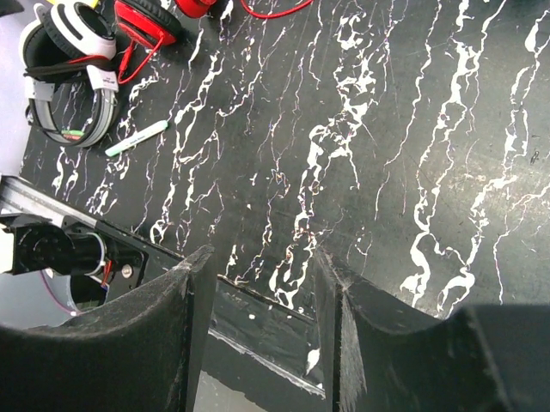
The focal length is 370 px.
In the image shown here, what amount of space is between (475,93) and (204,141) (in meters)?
0.334

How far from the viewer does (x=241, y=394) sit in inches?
17.87

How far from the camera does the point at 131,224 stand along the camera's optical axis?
56.5cm

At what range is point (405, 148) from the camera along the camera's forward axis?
0.392m

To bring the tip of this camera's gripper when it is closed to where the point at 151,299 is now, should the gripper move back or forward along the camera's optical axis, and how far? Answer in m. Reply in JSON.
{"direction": "back", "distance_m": 0.061}

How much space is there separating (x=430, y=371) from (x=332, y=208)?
1.251ft

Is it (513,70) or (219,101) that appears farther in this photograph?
(219,101)

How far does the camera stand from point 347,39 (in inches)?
17.03

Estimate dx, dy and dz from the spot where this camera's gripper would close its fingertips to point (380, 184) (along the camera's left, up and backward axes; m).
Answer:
(-0.119, 0.043, -0.251)

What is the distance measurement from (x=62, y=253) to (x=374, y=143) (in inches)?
16.66

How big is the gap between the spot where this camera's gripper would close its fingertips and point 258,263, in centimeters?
31.6

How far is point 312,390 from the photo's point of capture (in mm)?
413

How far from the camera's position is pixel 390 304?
0.086 meters

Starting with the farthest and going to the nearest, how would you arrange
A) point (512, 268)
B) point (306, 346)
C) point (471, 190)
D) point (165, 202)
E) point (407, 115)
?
point (165, 202), point (306, 346), point (407, 115), point (471, 190), point (512, 268)

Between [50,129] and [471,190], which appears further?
[50,129]

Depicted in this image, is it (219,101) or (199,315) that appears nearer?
(199,315)

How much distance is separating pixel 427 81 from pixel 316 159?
0.472ft

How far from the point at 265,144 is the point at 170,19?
0.219 meters

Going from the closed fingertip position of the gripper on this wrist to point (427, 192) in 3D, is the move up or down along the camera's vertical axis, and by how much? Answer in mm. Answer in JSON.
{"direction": "up", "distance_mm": 33}

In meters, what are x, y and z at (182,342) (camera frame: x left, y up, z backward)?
(0.024, -0.035, -0.096)

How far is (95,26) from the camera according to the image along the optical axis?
56.3 centimetres

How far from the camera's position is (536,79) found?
0.342m

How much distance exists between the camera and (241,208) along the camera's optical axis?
479 mm

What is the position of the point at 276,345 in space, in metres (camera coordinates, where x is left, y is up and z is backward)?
(-0.002, -0.166, -0.441)

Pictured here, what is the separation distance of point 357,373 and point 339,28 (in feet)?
1.458

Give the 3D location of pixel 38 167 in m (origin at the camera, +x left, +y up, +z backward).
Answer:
(0.434, 0.070, -0.688)

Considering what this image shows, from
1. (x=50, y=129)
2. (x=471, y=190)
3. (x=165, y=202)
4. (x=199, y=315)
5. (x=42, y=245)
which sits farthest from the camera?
(x=50, y=129)
